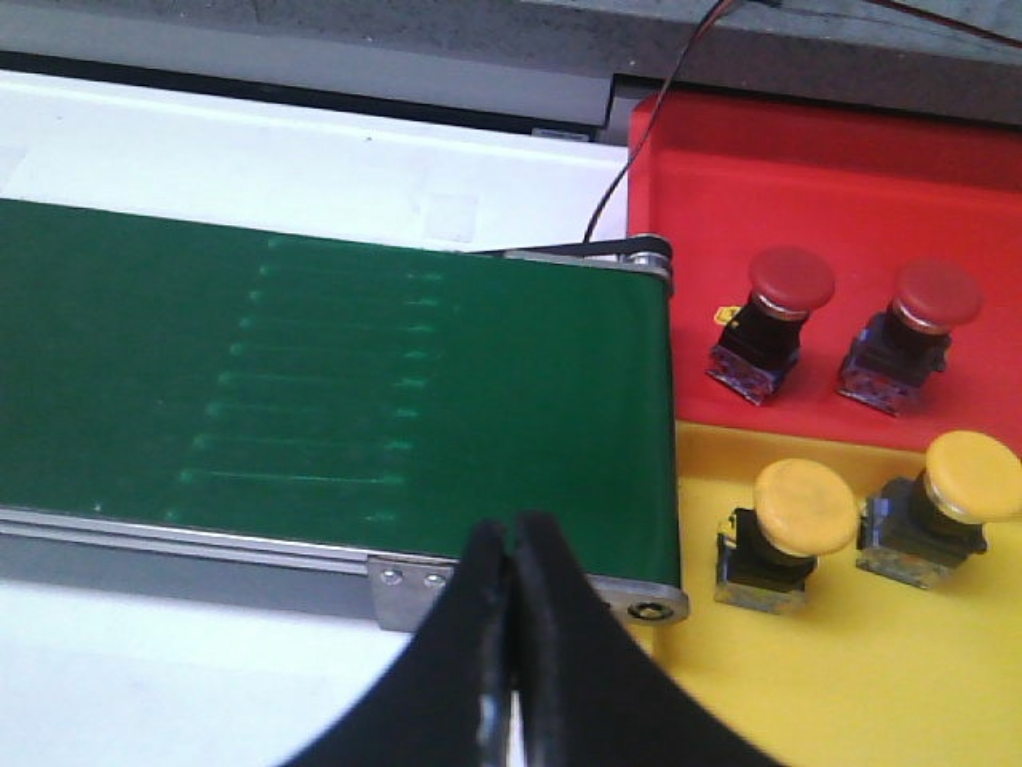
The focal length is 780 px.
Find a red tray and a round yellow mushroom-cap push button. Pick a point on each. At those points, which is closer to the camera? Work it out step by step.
Red tray: at (736, 176), depth ≈ 51.7 cm
Round yellow mushroom-cap push button: at (807, 512), depth ≈ 28.6 cm
Compare the depths: 28.6 < 51.7
Closer to the camera: round yellow mushroom-cap push button
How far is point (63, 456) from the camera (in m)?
0.29
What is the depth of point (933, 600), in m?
0.35
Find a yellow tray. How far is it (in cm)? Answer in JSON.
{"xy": [891, 671], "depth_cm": 32.9}
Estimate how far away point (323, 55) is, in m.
0.51
